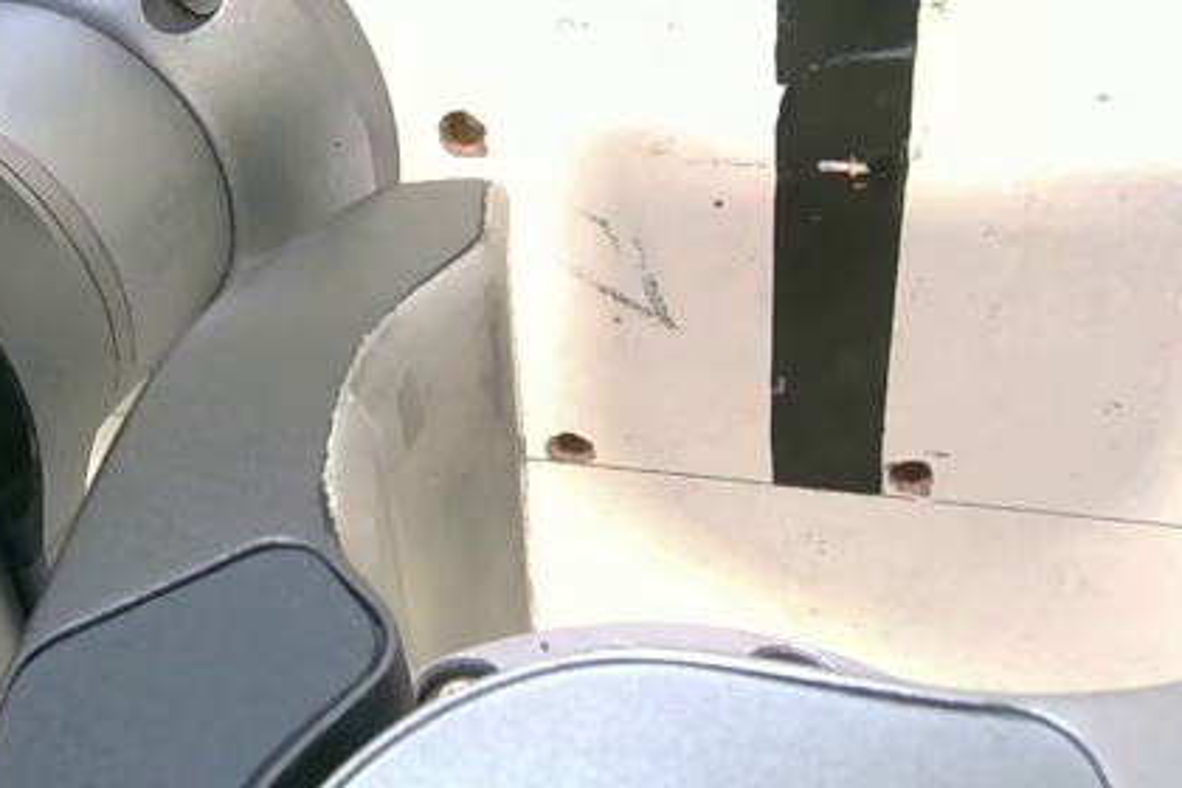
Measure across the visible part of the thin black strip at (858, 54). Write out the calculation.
True span ≈ 1.9 cm
Endpoints: (778, 53), (913, 55)
Apparent span = √((913 − 778)² + (55 − 53)²) = 135 px
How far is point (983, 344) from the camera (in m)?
0.184
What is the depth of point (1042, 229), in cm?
17.0
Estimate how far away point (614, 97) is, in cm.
17.7
